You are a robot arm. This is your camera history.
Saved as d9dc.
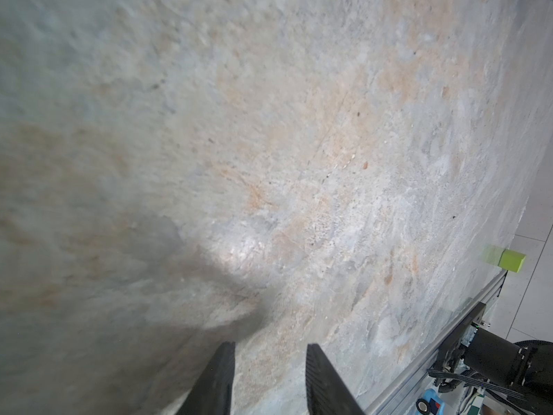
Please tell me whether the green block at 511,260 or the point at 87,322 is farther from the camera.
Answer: green block at 511,260
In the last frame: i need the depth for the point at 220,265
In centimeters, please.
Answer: 8.3
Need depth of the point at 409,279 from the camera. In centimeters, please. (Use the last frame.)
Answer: 20.2
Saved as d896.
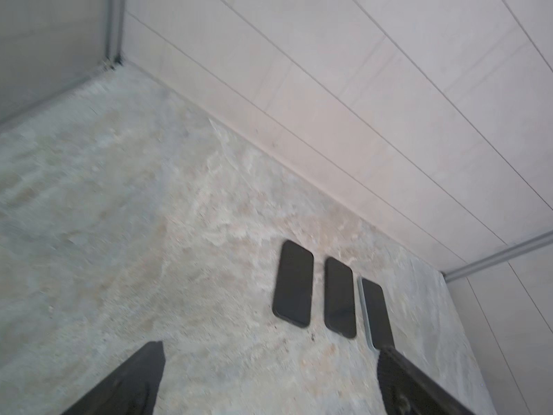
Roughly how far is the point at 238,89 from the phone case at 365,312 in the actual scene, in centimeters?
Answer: 54.6
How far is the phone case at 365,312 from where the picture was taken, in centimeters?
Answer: 48.8
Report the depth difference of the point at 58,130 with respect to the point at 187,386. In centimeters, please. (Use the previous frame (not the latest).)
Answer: -3.4
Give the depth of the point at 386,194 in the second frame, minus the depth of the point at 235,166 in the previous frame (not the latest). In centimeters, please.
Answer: 60.7
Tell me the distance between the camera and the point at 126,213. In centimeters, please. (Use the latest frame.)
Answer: 32.7
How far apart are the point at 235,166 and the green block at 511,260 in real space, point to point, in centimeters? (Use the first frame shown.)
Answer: 63.8
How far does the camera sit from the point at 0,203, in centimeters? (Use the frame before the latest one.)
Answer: 4.7
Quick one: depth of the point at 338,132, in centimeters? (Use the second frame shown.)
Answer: 59.0
